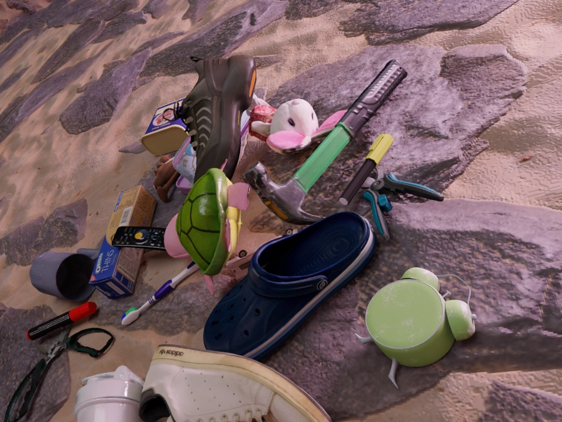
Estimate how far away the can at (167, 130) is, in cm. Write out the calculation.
Edges: (184, 98), (153, 154)
Real size parallel to the image plane ≈ 13.2 cm
Apparent size = √((184 - 153)² + (154 - 98)²) = 64 px
Focal length ≈ 540 px
Depth = focal length · real size / apparent size = 540 · 13.2 / 64 = 111.4 cm
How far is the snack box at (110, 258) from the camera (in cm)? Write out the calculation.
Edges: (143, 186), (107, 298)
Real size parallel to the image plane ≈ 20.3 cm
Apparent size = √((143 - 107)² + (298 - 186)²) = 118 px
Depth = focal length · real size / apparent size = 540 · 20.3 / 118 = 92.9 cm
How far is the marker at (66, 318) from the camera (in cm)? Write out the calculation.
Edges: (26, 336), (96, 305)
Real size parallel to the image plane ≈ 13.2 cm
Apparent size = √((96 - 26)² + (336 - 305)²) = 77 px
Depth = focal length · real size / apparent size = 540 · 13.2 / 77 = 92.6 cm
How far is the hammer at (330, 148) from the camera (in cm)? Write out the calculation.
Edges: (253, 189), (407, 72)
Real size parallel to the image plane ≈ 26.8 cm
Apparent size = √((407 - 253)² + (189 - 72)²) = 193 px
Depth = focal length · real size / apparent size = 540 · 26.8 / 193 = 75.0 cm
